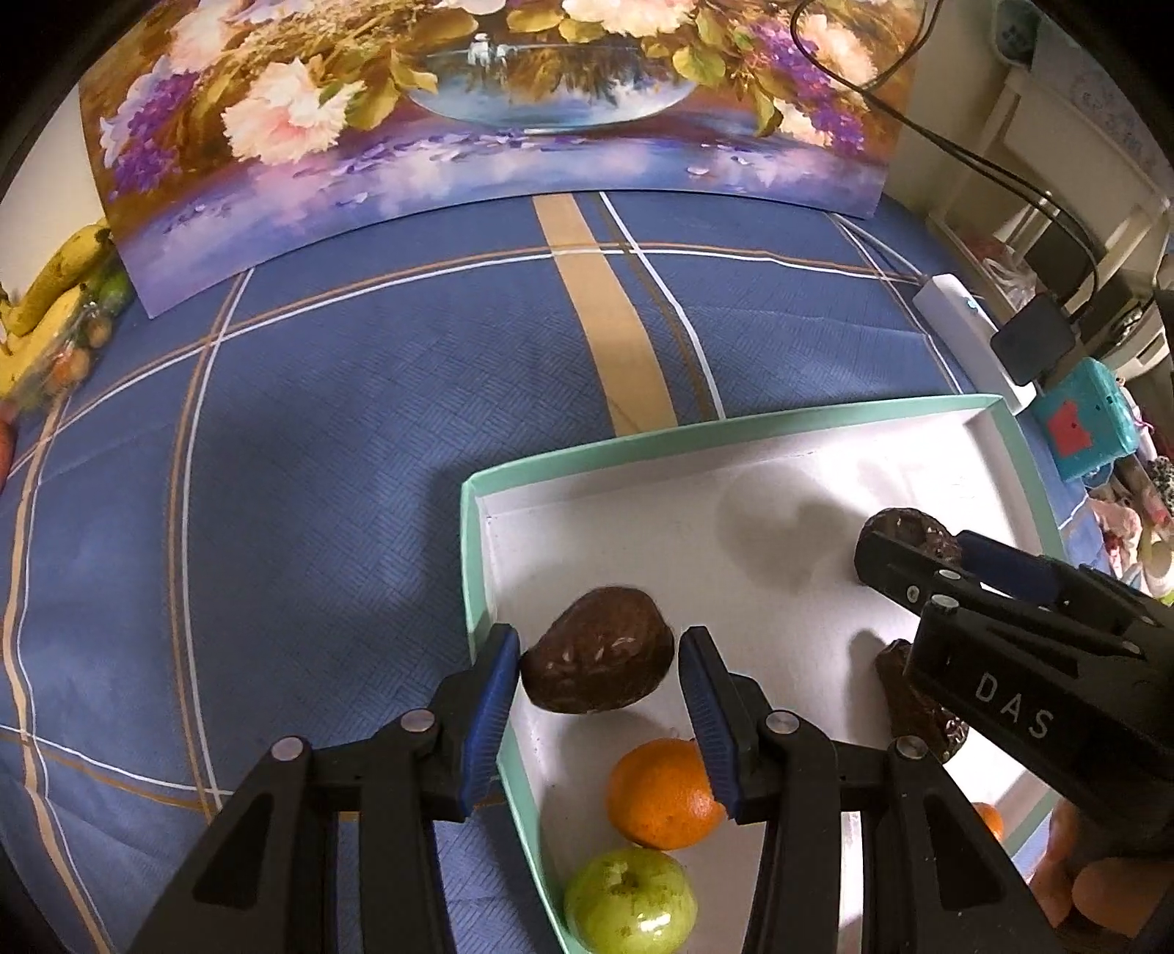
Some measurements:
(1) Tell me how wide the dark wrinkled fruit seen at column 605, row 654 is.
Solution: 0.041 m
